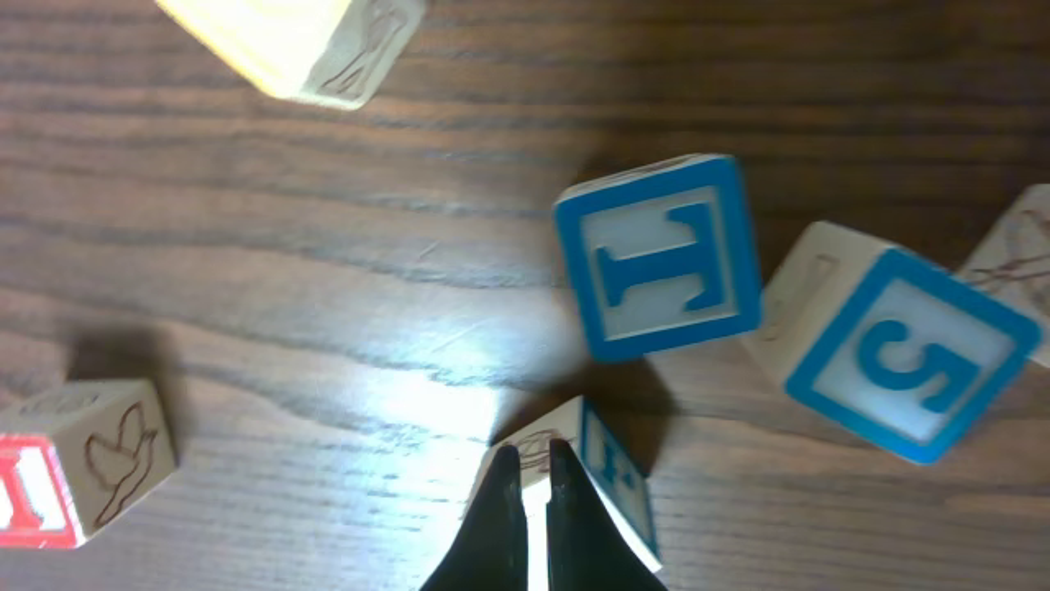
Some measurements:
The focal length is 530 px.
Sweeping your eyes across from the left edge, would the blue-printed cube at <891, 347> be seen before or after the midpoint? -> after
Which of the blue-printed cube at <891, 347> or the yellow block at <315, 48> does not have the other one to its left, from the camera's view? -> the yellow block
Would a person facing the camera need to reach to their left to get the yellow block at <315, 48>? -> no
